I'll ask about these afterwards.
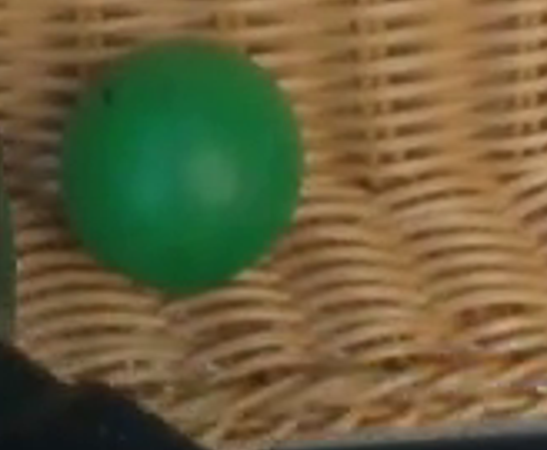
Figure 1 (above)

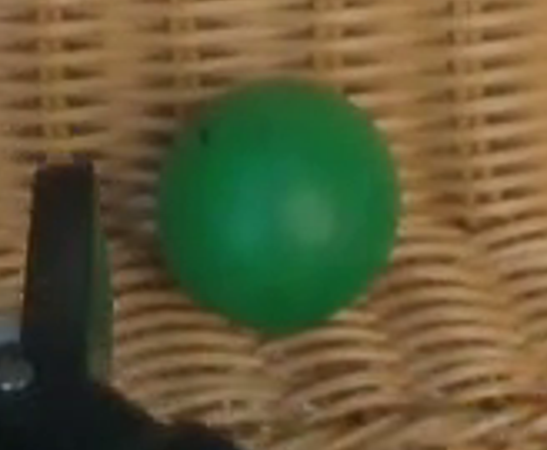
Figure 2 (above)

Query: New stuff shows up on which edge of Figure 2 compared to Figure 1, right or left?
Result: left
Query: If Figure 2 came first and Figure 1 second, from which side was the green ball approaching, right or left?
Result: right
